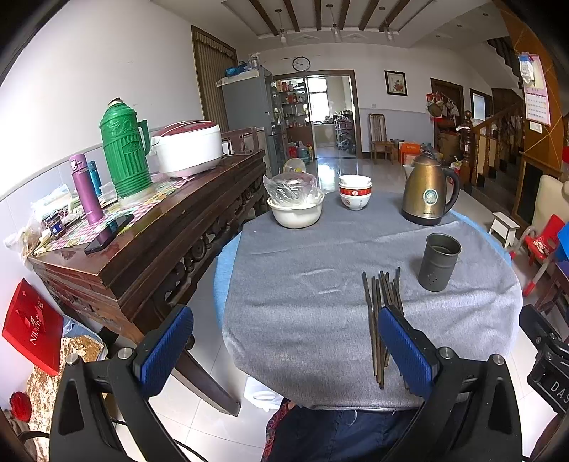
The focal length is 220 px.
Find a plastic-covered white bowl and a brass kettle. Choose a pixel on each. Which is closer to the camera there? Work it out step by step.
Plastic-covered white bowl: pixel (293, 219), depth: about 65.5 cm
Brass kettle: pixel (423, 206), depth: about 57.5 cm
Compare the depths: 57.5 < 65.5
Answer: brass kettle
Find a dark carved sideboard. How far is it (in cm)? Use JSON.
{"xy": [127, 286], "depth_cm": 29.8}
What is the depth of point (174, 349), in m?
0.085
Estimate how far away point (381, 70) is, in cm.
315.4
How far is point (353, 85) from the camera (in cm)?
350.2
